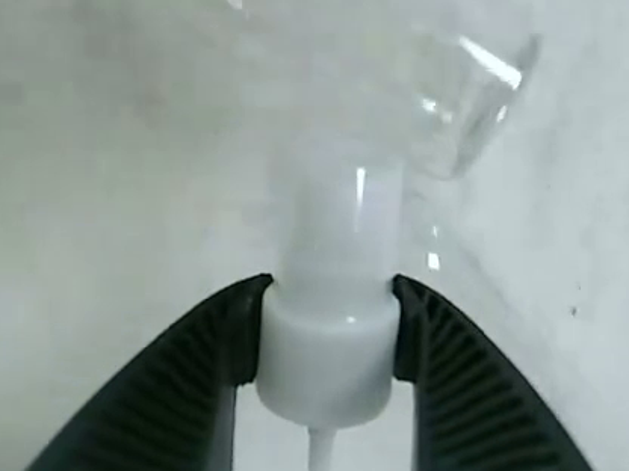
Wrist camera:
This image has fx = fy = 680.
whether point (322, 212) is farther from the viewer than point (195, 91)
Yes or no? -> No.
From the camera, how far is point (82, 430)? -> 93 mm.
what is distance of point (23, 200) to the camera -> It's 178 mm away.
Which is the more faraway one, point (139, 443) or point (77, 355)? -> Looks like point (77, 355).
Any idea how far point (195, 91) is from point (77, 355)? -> It comes to 76 mm.
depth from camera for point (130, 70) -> Around 173 mm.
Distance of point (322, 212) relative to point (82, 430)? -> approx 54 mm
